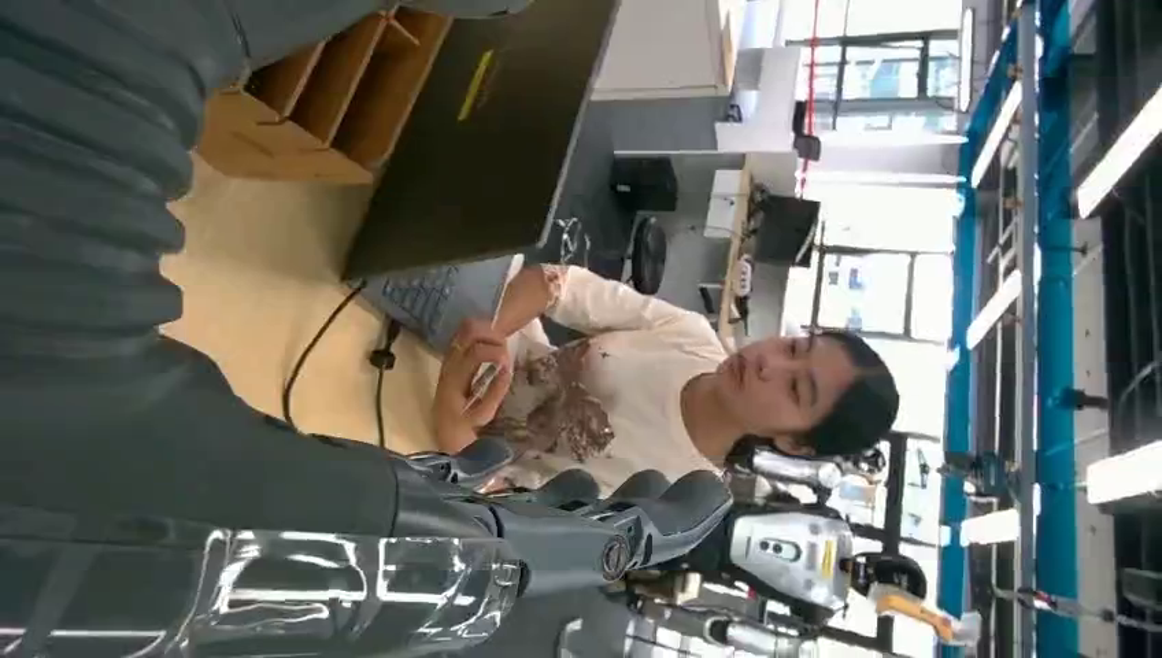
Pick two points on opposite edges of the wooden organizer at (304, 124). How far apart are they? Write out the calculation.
Physical size ~ 15.8 cm
Edge pixels: (222, 170), (429, 70)
Size in pixels = sqrt((429 - 222)**2 + (170 - 70)**2) = 230 px
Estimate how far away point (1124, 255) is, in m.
3.001
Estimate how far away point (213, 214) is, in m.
0.407
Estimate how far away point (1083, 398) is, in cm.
347.9
